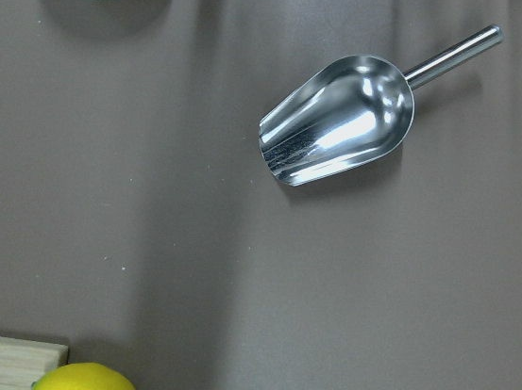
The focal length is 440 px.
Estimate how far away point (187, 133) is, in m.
0.424
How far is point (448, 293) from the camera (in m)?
0.406
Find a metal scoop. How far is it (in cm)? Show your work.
Location: (340, 132)
Edge pixels: (366, 55), (401, 143)
Span in the image = sqrt((401 - 366)^2 + (143 - 55)^2) = 95 px
Actual span ≈ 8.5 cm
Depth = focal length * actual span / span in the image = 440 * 8.5 / 95 = 39.4 cm
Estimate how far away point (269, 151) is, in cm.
41.0
